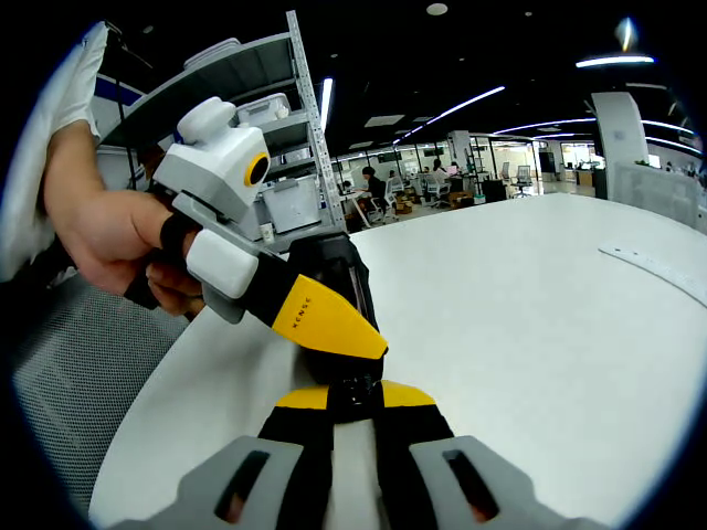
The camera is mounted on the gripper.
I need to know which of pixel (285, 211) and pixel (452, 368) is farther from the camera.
pixel (285, 211)
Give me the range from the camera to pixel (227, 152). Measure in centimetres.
11.1
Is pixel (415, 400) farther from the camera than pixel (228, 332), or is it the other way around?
pixel (228, 332)
